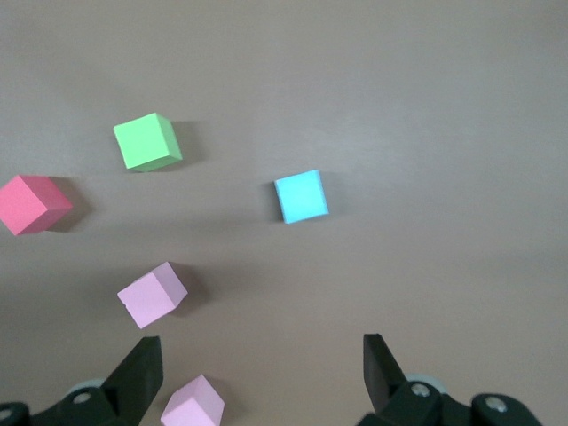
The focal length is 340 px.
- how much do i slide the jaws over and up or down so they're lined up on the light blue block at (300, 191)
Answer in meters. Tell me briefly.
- 0.033 m right and 0.056 m up.
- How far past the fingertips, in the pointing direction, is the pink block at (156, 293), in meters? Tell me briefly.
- Close to 0.298 m.
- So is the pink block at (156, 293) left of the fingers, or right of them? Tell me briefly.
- Looks like left.
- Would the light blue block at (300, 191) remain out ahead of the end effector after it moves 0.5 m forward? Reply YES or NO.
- NO
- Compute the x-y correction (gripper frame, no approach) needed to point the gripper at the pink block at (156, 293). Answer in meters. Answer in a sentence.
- It's 0.164 m left and 0.083 m down.
